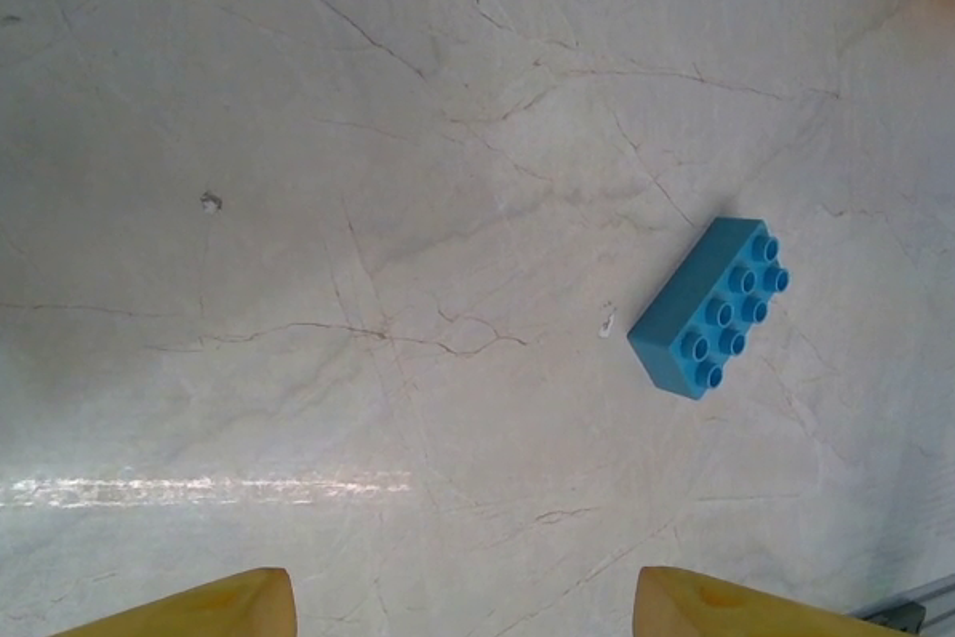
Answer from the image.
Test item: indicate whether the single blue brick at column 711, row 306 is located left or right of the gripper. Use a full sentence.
The side of the gripper that the single blue brick at column 711, row 306 is on is the right.
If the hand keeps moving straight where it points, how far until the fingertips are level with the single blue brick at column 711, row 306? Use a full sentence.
Ignoring sideways offset, the single blue brick at column 711, row 306 is ahead of the fingertips along the gripper's axis by 13.7 cm.
